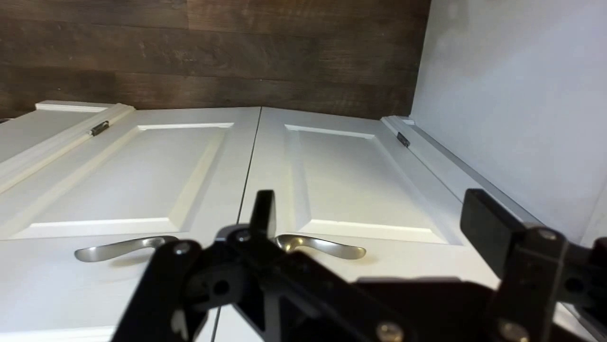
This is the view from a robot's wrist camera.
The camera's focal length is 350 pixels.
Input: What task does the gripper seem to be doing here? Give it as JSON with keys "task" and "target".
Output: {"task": "opening or closing a cabinet door", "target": "door handle"}
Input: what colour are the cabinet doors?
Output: The cabinet doors are white.
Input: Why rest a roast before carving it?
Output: So it keeps more of its juices
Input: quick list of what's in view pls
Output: Cabinet doors, metal handles, hinges, wood-look planks, pale wall, black gripper
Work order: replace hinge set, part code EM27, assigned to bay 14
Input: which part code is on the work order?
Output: EM27
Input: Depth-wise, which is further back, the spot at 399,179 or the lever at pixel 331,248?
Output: spot at 399,179
